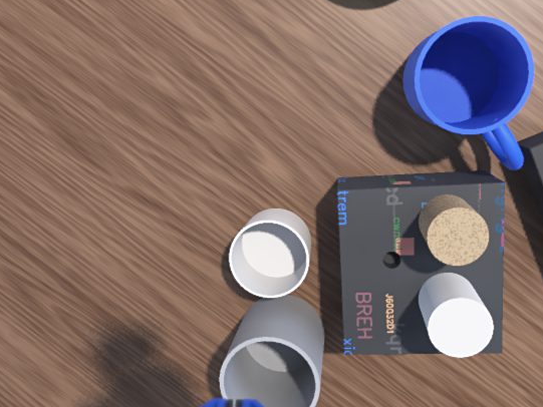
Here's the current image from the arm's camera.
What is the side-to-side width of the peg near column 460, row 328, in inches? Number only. 1.5
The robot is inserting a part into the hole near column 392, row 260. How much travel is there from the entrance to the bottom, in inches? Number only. 0.5
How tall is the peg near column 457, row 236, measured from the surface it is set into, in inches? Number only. 1.8
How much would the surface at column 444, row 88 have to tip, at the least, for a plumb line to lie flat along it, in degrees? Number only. 90
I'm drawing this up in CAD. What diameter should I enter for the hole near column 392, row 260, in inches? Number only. 0.5
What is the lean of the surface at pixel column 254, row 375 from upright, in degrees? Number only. 0
